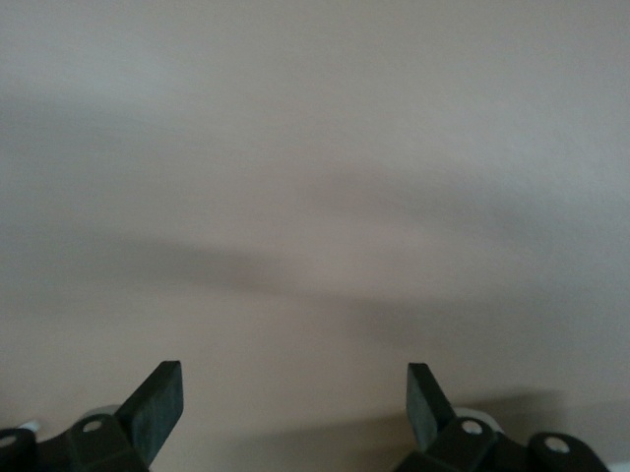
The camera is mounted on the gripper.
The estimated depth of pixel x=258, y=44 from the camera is 23 cm.
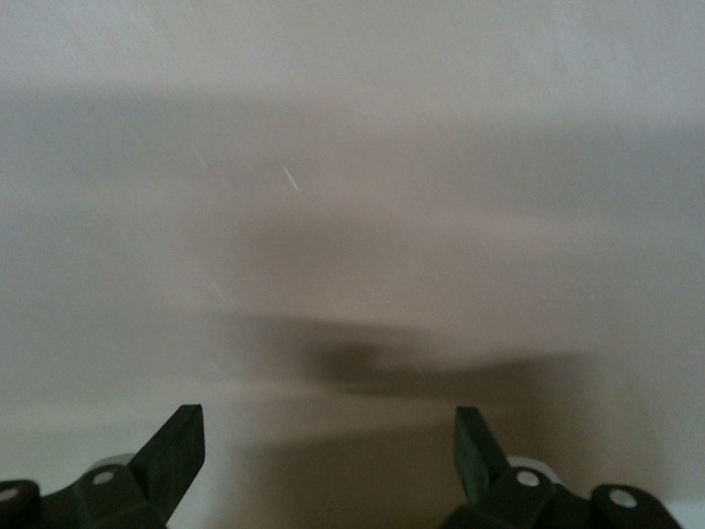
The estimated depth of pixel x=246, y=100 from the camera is 15 cm.
